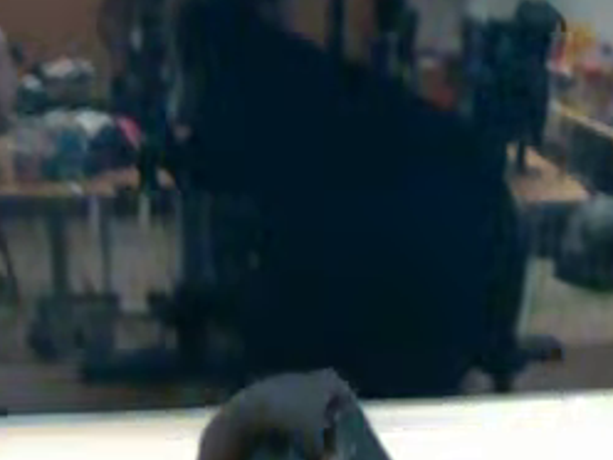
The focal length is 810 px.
> What's the distance from my viewpoint to the spot at (184, 191)?
Roughly 22.6 inches from the viewpoint.
> Tell me how far into the scene the spot at (23, 424) sits, measured from the camera.
Its depth is about 24.1 inches.
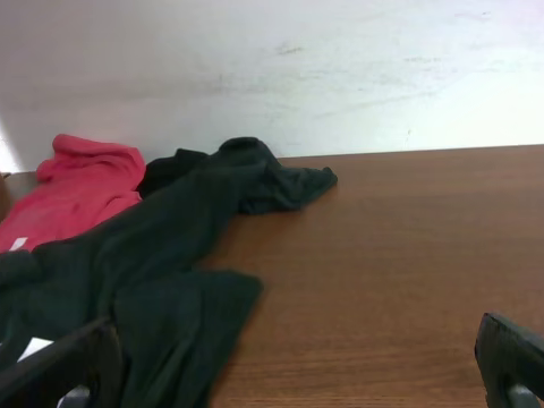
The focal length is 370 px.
> What's the distance from my viewpoint to the spot at (282, 265)?
Roughly 14.9 inches from the viewpoint.
> Tell me how far into the scene the spot at (447, 170) sits, measured from the camera.
Its depth is about 20.5 inches.
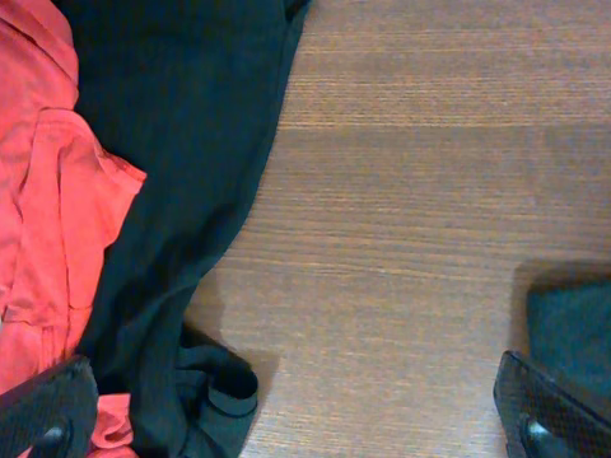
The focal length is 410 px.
> What's the distance from my viewpoint to the spot at (416, 414)?
Roughly 11.3 inches from the viewpoint.
> Tell me how far into the scene the spot at (275, 359) sits, measured from the camera.
Its depth is about 11.9 inches.
